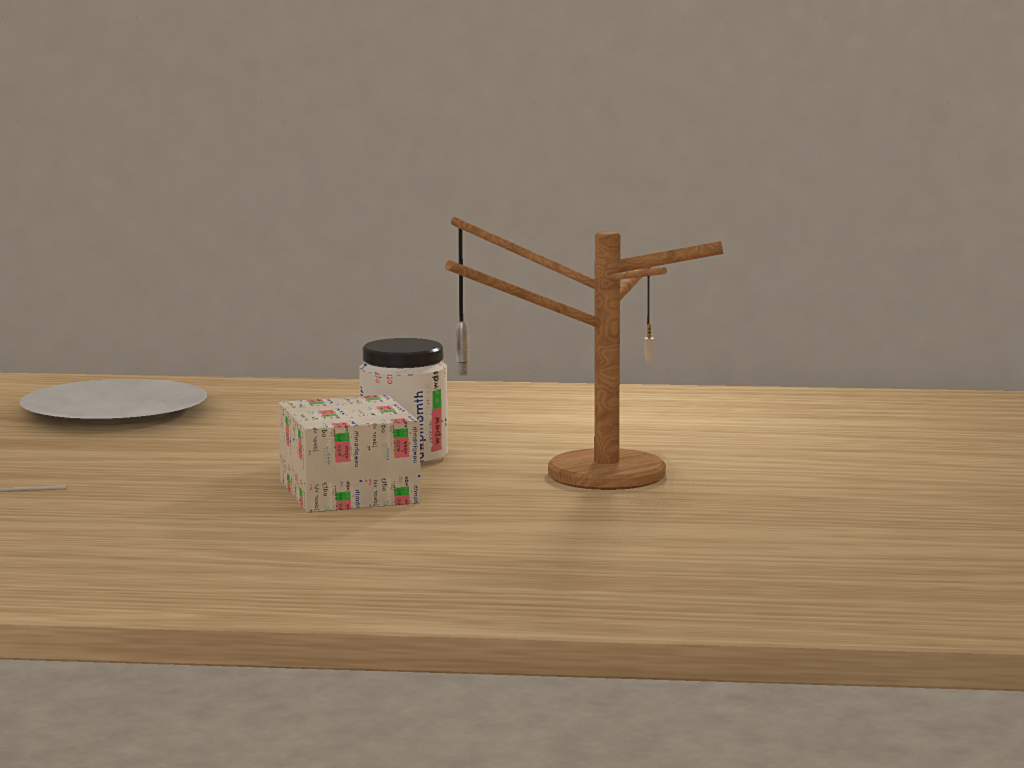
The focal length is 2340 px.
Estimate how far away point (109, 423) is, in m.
2.37
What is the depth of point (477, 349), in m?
5.83
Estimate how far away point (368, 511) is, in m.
2.04
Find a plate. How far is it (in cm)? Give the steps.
Position in the image: (113, 400)
Endpoints: (19, 402), (200, 402)
Apparent span = 200 - 19 = 181 px
True span ≈ 18.7 cm
Depth = focal length * true span / apparent span = 2340 * 18.7 / 181 = 241.8 cm
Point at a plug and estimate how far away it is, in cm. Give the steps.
Position in the image: (462, 347)
Endpoints: (462, 322), (462, 375)
Apparent span = 375 - 322 = 53 px
True span ≈ 5.1 cm
Depth = focal length * true span / apparent span = 2340 * 5.1 / 53 = 225.2 cm
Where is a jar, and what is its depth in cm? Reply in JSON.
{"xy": [411, 386], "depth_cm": 217.6}
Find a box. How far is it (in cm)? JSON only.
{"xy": [349, 453], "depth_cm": 204.0}
